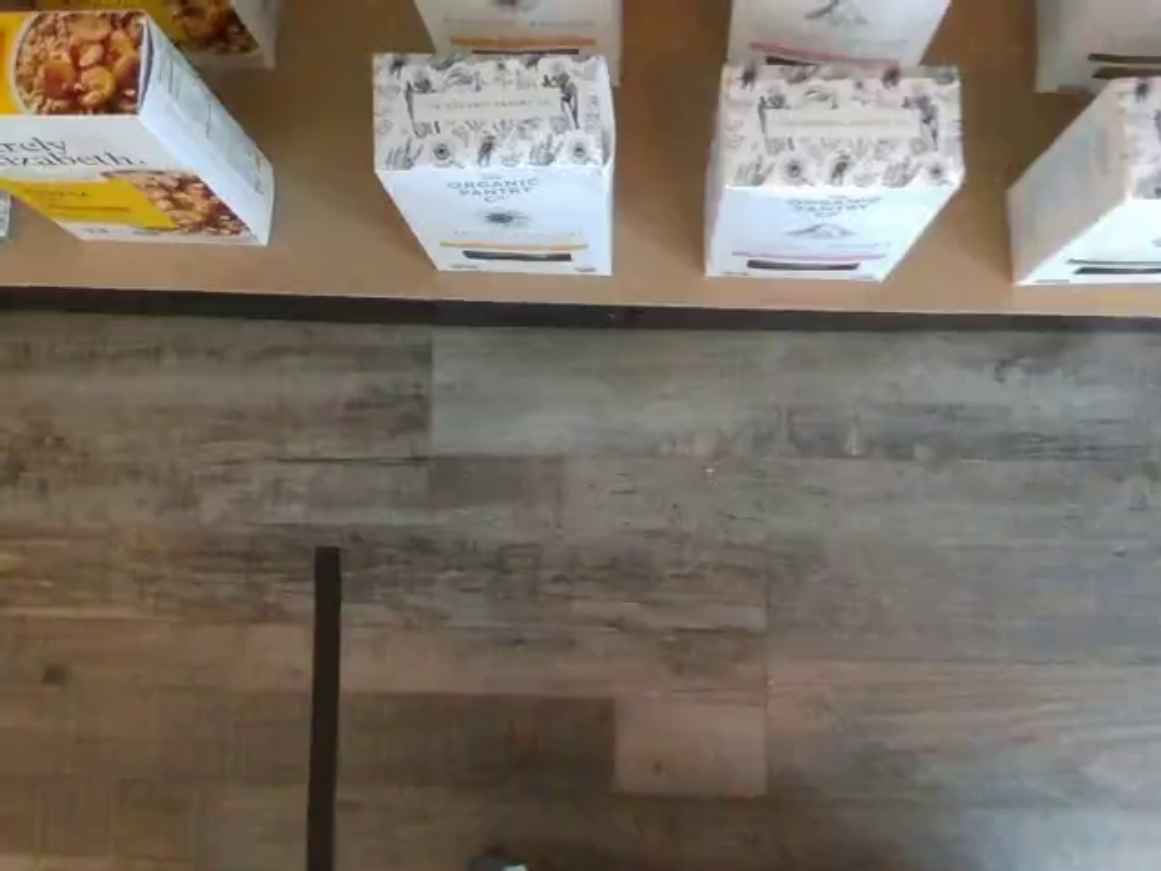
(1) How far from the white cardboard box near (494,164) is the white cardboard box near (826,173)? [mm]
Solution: Close to 170 mm.
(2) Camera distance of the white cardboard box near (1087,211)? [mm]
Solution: Somewhere near 603 mm.
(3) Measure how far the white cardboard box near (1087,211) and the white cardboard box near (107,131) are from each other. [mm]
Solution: It comes to 524 mm.
